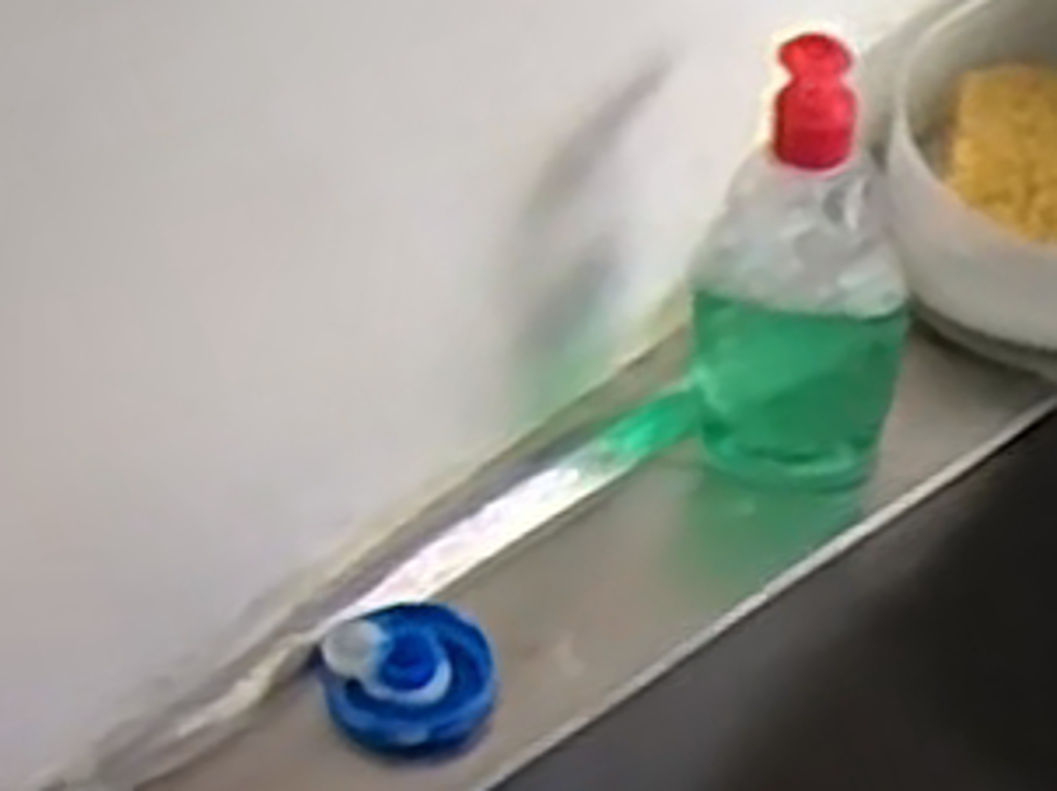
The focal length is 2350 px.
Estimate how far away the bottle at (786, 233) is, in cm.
80.7
